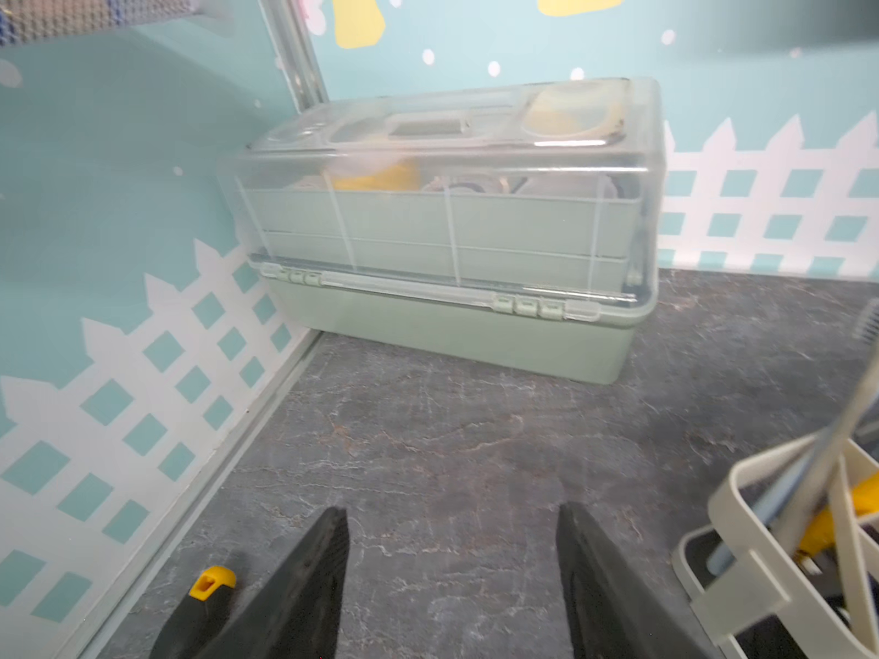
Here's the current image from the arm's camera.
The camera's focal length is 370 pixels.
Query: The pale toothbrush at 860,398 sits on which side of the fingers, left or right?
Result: The pale toothbrush at 860,398? right.
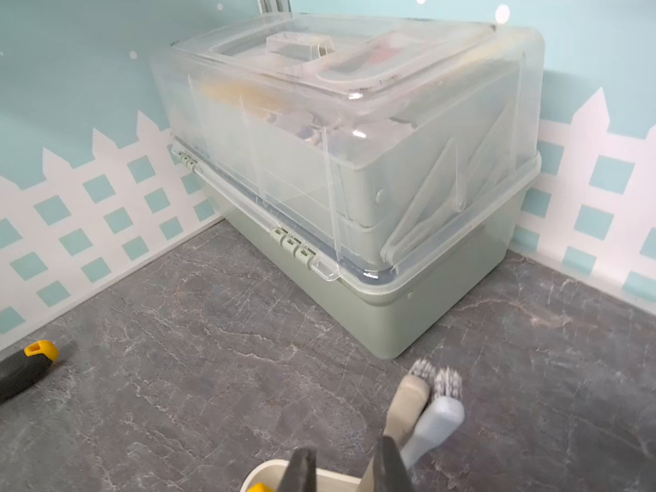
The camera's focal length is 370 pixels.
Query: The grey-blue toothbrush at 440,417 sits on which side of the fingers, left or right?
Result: The grey-blue toothbrush at 440,417? right.
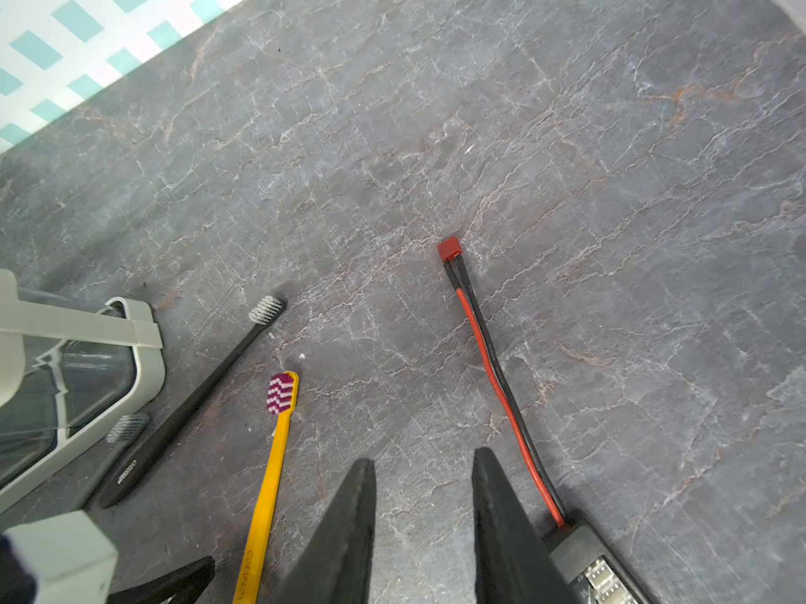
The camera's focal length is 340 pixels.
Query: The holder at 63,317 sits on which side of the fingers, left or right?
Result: The holder at 63,317? left.
